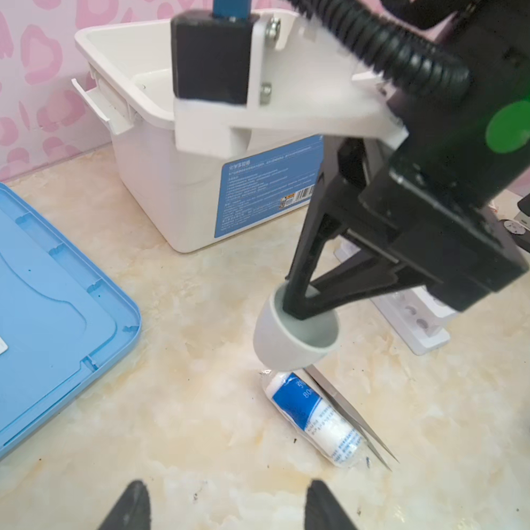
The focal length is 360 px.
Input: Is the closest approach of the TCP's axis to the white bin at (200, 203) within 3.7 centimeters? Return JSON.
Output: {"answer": true}
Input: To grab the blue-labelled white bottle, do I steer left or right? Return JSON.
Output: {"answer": "right"}
